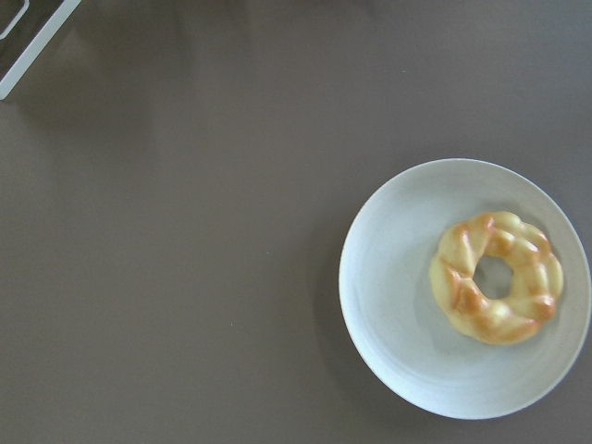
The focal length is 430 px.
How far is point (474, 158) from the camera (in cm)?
37.2
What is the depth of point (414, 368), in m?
0.345
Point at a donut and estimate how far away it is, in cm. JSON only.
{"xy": [511, 319], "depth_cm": 33.4}
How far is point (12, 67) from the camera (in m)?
0.359
